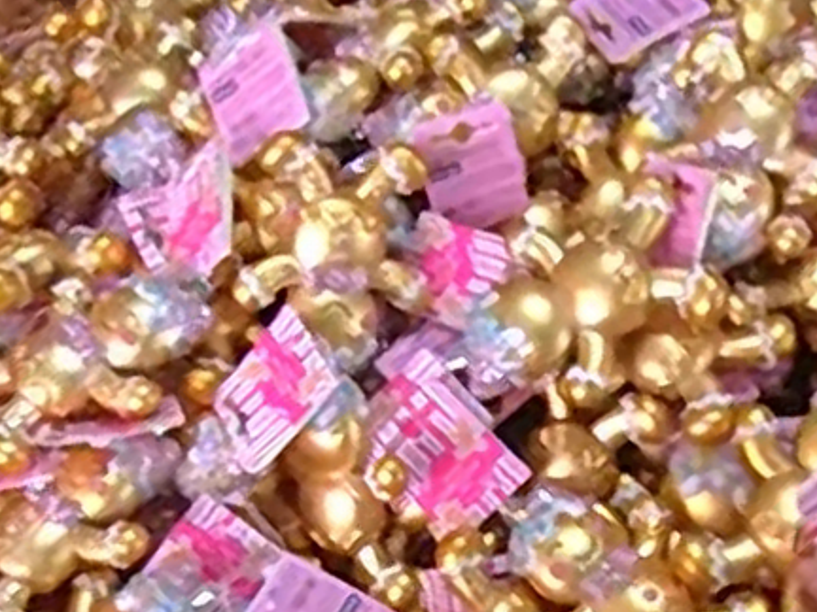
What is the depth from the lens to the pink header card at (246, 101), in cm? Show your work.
Edges: (236, 31), (275, 138)
True size across the view ≈ 5.2 cm
Size in the image = √((275 − 236)² + (138 − 31)²) = 114 px
Focal length ≈ 1230 px
Distance = focal length × true size / size in the image = 1230 × 5.2 / 114 = 56.1 cm
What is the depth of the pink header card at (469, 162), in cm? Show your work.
Edges: (456, 110), (491, 229)
True size across the view ≈ 5.7 cm
Size in the image = √((491 − 456)² + (229 − 110)²) = 124 px
Distance = focal length × true size / size in the image = 1230 × 5.7 / 124 = 56.5 cm
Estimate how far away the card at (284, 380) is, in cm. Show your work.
Edges: (325, 349), (232, 458)
True size across the view ≈ 6.0 cm
Size in the image = √((325 − 232)² + (458 − 349)²) = 143 px
Distance = focal length × true size / size in the image = 1230 × 6.0 / 143 = 51.6 cm
